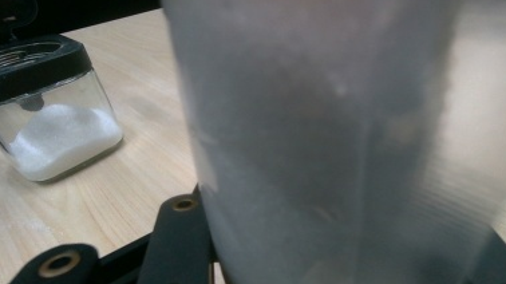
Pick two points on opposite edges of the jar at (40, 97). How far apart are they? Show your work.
Real size ≈ 10.3 cm
Edges: (14, 41), (73, 169)
Size in the image = sqrt((73 - 14)^2 + (169 - 41)^2) = 141 px
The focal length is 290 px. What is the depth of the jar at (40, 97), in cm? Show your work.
Distance from the camera = focal length * real size / size in the image = 290 * 10.3 / 141 = 21.2 cm
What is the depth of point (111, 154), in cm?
23.3
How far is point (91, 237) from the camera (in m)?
0.171
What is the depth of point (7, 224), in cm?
18.6
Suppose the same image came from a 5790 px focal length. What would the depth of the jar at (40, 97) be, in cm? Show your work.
Distance from the camera = focal length * real size / size in the image = 5790 * 10.3 / 141 = 423.0 cm
